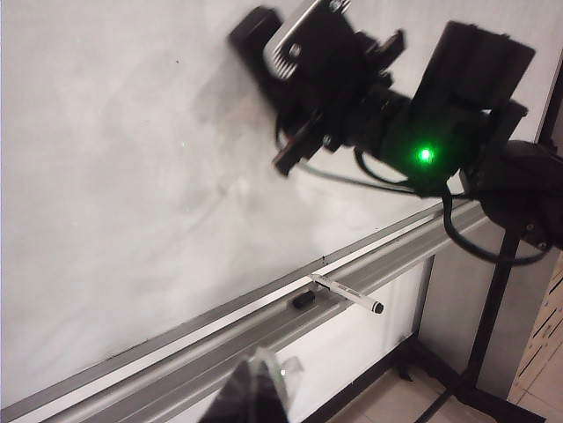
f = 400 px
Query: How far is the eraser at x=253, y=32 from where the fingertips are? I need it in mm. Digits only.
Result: 328
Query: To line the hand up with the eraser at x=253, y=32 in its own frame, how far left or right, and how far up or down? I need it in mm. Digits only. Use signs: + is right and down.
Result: [-25, -47]
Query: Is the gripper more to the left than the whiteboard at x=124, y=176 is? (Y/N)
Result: N.
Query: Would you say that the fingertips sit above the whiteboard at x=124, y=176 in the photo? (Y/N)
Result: N.
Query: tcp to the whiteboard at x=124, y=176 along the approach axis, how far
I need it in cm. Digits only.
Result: 26.3
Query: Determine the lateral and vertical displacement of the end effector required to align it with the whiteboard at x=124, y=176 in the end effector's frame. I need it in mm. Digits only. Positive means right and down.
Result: [-140, 66]
